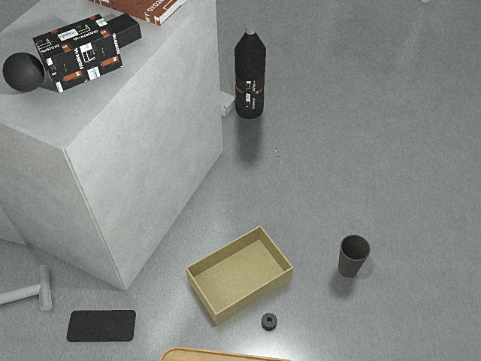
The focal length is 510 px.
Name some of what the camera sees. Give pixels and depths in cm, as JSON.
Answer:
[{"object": "ball", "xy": [23, 71], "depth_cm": 85.3}, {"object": "phone", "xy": [101, 326], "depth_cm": 119.0}]

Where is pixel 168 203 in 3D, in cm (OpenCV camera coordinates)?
(-18.0, 5.8, 129.1)

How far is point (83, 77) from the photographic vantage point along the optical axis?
2.972 feet

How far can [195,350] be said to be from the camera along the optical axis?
1.153 m

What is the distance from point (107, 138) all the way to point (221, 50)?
3.135ft

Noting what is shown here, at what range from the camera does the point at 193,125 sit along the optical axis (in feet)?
4.111

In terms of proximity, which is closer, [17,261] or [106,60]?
[106,60]

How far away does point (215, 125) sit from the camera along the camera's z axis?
1.386 m

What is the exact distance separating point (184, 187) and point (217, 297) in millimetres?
300

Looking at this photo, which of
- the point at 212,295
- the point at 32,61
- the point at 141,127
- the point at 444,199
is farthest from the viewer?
the point at 444,199

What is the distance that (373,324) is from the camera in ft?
3.931

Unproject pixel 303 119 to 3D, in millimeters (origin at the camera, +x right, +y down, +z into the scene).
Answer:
(194, -187, 1586)

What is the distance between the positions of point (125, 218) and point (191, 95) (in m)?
0.316

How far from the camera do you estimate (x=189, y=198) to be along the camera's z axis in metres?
1.407

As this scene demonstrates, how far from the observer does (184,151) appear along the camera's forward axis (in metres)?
1.261

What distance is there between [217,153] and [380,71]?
0.651 m

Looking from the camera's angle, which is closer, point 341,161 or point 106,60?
point 106,60

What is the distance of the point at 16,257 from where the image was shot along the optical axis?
4.287 feet
